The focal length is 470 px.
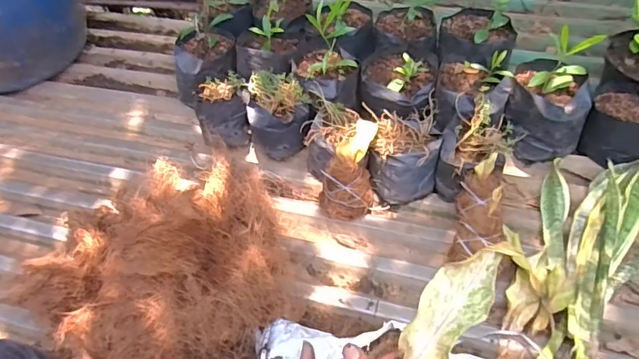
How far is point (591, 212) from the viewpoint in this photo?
0.93m

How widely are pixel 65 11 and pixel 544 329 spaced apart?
1214 mm

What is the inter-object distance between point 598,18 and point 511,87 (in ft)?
1.86

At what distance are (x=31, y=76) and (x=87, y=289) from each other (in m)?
0.70

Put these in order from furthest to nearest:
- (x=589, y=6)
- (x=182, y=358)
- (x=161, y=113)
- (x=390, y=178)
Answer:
1. (x=589, y=6)
2. (x=161, y=113)
3. (x=390, y=178)
4. (x=182, y=358)

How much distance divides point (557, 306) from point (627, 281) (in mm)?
171

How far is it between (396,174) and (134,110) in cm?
65.6

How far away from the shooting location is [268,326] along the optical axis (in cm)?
76.9

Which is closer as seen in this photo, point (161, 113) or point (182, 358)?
point (182, 358)

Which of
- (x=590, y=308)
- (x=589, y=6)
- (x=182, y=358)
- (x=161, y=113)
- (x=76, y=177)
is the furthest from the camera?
(x=589, y=6)

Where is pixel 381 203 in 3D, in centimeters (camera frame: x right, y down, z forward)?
(12.1, 4.7, 96.7)

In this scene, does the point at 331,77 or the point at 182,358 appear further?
the point at 331,77

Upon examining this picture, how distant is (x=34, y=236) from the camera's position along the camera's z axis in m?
0.89

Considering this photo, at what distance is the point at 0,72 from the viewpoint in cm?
108.1

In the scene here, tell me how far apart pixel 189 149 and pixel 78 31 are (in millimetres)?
475

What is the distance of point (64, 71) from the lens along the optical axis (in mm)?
1180

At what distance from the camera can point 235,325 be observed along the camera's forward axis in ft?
2.26

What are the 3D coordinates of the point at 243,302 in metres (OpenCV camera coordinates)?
(-0.115, 0.182, 0.713)

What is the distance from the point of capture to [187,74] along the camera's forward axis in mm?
1049

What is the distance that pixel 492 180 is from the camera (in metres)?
0.84

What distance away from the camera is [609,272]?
83.0cm

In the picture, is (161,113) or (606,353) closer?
(606,353)

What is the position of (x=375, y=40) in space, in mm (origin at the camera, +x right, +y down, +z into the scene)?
(122, -311, 1042)
